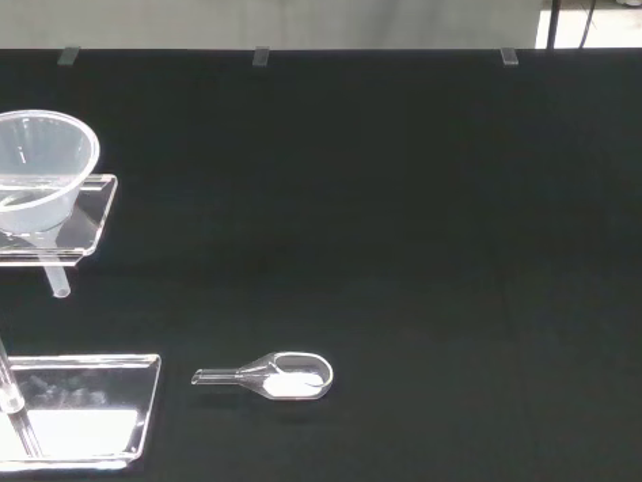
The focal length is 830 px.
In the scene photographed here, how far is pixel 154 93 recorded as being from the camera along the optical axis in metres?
0.978

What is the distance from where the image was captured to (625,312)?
692 mm

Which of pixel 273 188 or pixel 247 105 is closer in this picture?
pixel 273 188

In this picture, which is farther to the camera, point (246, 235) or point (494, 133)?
point (494, 133)

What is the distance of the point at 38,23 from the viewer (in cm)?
148.9

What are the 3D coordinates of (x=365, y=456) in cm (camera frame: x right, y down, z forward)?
(3.2, 15.3, 58.8)

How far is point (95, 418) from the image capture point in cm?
61.8

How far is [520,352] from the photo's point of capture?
2.168ft

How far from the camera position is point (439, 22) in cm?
148.4

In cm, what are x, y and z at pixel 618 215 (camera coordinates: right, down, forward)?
(28.8, -2.5, 79.2)

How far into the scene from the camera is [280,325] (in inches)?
27.10

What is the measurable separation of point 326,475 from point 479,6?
109.9 centimetres

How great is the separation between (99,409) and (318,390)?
0.528ft

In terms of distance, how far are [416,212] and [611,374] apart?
24.7cm

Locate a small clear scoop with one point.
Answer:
(272, 378)

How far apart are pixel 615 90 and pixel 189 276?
0.563 m

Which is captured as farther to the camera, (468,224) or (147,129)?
(147,129)

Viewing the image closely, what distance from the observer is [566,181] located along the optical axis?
836mm
